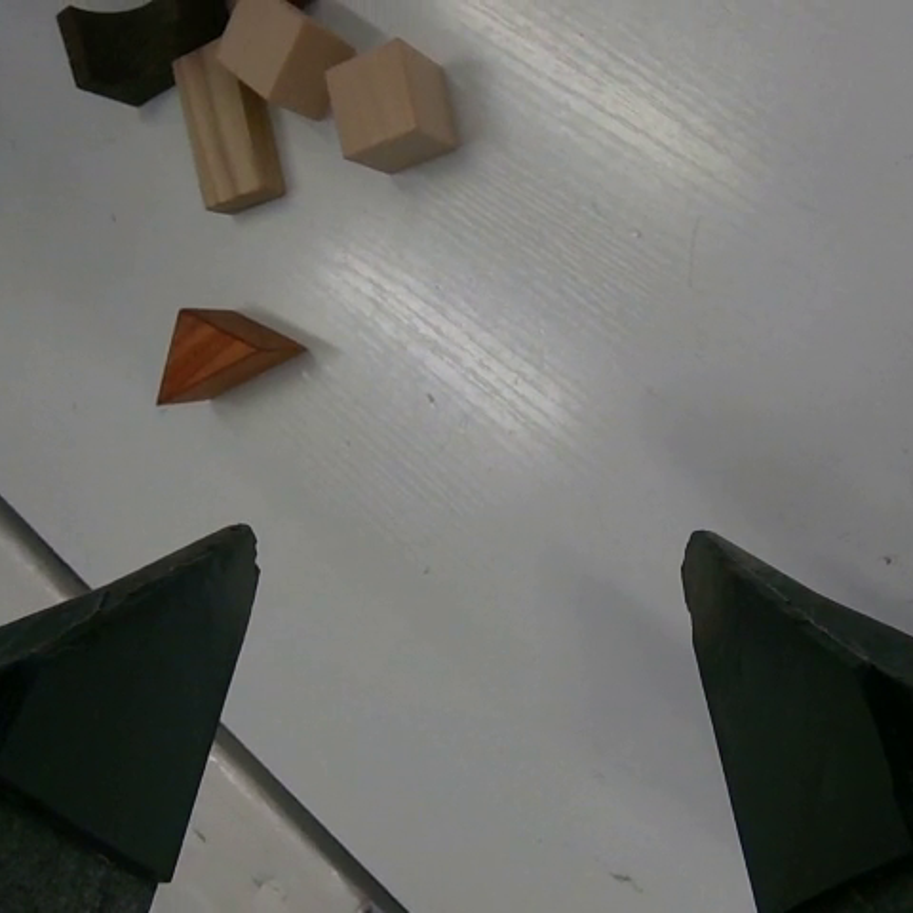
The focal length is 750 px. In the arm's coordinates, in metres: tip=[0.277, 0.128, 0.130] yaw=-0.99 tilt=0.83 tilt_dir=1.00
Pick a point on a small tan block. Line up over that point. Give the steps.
Small tan block: at (227, 118)
Where the gripper would land: (621, 463)
Error right in the picture: about -0.149 m
Error up in the picture: about 0.124 m
Picture right, in the arm's axes = (cos(yaw), sin(yaw)) = (cos(-0.99), sin(-0.99)) = (0.549, -0.836)
Picture up, in the arm's axes = (-sin(yaw), cos(yaw)) = (0.836, 0.549)
Move = error right * picture right + error up * picture up = -0.149 * (0.549, -0.836) + 0.124 * (0.836, 0.549) = (0.022, 0.193) m
New position = tip + move = (0.277, 0.128) + (0.022, 0.193) = (0.299, 0.321) m
Length of the move = sqrt(0.022^2 + 0.193^2) = 0.194 m
Lined up before moving (within 0.02 m)? 0.194 >= 0.02, so no
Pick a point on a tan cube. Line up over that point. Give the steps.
Tan cube: at (392, 109)
Where the gripper would land: (621, 463)
Error right in the picture: about -0.068 m
Error up in the picture: about 0.114 m
Picture right, in the arm's axes = (cos(yaw), sin(yaw)) = (cos(-0.99), sin(-0.99)) = (0.549, -0.836)
Picture up, in the arm's axes = (-sin(yaw), cos(yaw)) = (0.836, 0.549)
Move = error right * picture right + error up * picture up = -0.068 * (0.549, -0.836) + 0.114 * (0.836, 0.549) = (0.058, 0.119) m
New position = tip + move = (0.277, 0.128) + (0.058, 0.119) = (0.335, 0.247) m
Length of the move = sqrt(0.058^2 + 0.119^2) = 0.132 m
Lined up before moving (within 0.02 m)? 0.132 >= 0.02, so no
